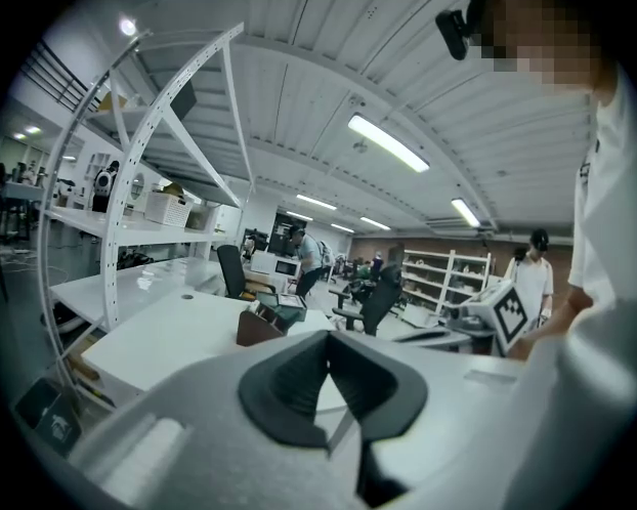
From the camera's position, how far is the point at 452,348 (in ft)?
0.410

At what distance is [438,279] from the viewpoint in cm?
357.7

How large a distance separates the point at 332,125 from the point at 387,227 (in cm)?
379.6

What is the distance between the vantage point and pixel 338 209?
464.5cm

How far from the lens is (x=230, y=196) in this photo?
1305 millimetres

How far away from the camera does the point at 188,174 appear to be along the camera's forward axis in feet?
2.985

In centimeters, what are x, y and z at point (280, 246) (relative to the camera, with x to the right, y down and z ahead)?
(-148.8, -33.8, 589.7)

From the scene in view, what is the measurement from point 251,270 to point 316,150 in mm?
2353

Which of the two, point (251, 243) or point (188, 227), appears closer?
point (188, 227)

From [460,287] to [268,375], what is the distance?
15.262 ft

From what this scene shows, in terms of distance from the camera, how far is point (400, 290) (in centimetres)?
109.7

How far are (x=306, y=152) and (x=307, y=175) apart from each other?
0.965m

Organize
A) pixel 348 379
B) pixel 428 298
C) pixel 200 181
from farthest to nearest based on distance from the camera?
1. pixel 428 298
2. pixel 200 181
3. pixel 348 379

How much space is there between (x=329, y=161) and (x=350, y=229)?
8.550ft

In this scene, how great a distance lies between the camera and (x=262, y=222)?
5.394 meters

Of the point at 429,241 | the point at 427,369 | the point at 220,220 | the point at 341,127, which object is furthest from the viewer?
the point at 220,220

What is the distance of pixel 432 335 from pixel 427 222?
15.756 ft

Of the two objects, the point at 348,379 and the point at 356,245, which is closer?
the point at 348,379

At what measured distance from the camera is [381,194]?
330.4 cm

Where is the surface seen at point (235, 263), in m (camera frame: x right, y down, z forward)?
(-0.732, 0.077, 1.267)

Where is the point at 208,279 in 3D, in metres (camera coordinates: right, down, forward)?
(-0.987, 0.217, 1.219)

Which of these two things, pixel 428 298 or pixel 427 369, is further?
pixel 428 298

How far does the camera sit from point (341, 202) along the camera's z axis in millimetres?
4804
